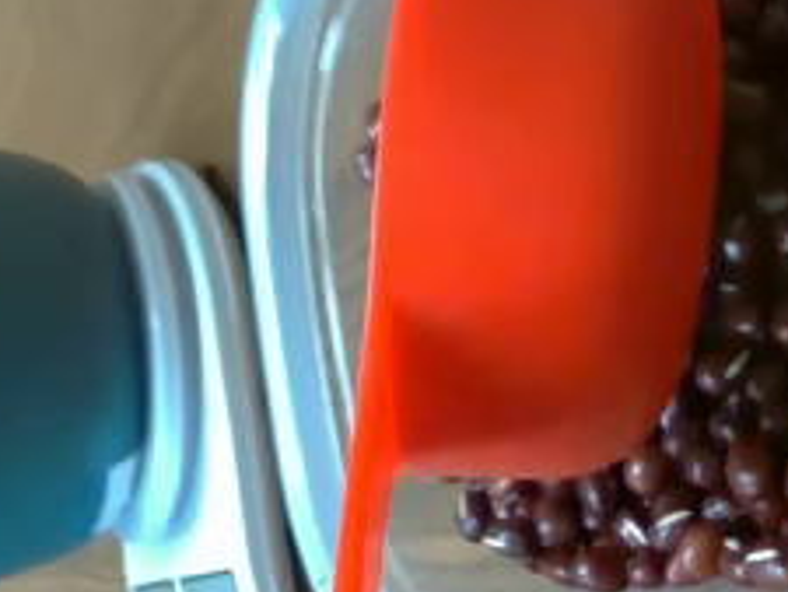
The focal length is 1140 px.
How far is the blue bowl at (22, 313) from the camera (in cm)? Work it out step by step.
True span ≈ 13.8 cm
Edge pixels: (9, 154), (43, 563)
Apparent span = √((43 - 9)² + (563 - 154)²) = 410 px
Distance = focal length × true span / apparent span = 1140 × 13.8 / 410 = 38.4 cm
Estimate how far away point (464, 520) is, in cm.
17.8
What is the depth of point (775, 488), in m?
0.134
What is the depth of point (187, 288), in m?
0.382
